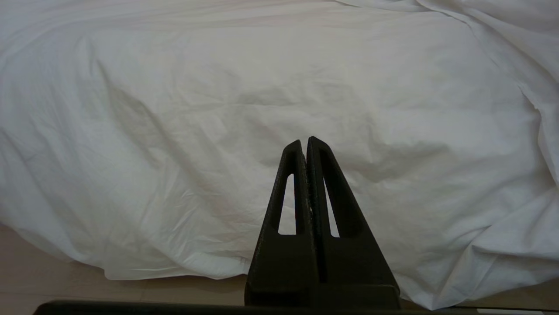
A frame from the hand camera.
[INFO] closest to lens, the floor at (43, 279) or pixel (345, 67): pixel (345, 67)
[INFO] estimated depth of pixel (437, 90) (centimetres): 37.7
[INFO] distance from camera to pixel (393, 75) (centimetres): 40.6
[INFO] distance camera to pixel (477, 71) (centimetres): 37.0
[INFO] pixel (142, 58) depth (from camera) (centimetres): 45.3
